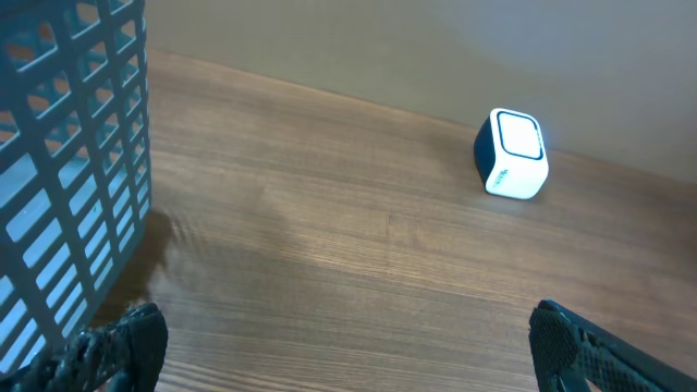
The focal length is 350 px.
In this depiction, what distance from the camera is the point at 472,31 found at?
1.859ft

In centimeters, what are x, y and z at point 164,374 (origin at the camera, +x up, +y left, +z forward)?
(-14.0, 14.6, 27.7)

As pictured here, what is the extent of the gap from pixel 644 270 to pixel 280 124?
0.58 metres

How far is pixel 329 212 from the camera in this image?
0.44 meters

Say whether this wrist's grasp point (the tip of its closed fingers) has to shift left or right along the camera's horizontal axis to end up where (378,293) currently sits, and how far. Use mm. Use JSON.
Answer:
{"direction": "right", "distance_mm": 32}

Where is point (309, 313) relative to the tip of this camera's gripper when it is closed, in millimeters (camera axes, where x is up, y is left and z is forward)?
(-79, 38, 246)

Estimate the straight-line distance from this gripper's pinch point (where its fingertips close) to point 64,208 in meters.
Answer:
0.18

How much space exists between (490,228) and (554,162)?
280 millimetres

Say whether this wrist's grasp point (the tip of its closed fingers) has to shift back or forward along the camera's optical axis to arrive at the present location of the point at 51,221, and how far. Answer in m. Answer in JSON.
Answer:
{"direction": "forward", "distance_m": 0.088}

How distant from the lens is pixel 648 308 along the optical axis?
452mm

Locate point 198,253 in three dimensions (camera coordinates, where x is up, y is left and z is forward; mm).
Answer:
(-58, 154, 359)

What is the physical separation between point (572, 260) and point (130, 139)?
535mm

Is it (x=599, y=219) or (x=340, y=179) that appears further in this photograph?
(x=599, y=219)

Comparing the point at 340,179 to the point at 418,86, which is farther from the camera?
the point at 418,86

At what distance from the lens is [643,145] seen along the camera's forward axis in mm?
686

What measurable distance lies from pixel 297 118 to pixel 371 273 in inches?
11.73

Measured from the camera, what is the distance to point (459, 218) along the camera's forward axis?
489mm

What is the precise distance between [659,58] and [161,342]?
0.78 meters

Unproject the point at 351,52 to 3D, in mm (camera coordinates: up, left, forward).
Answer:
(247, -3, 605)

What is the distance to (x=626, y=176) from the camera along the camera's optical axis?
0.69 meters

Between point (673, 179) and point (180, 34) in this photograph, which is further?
point (673, 179)

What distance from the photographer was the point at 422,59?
604 millimetres

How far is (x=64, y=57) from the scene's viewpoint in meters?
0.16

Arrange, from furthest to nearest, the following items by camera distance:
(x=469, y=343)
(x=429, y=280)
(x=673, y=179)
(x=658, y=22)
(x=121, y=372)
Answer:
(x=673, y=179) > (x=658, y=22) > (x=429, y=280) > (x=469, y=343) > (x=121, y=372)

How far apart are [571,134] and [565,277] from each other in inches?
13.89

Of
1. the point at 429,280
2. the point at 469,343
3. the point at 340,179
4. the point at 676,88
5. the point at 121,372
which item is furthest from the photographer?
the point at 676,88

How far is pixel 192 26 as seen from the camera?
0.59 metres
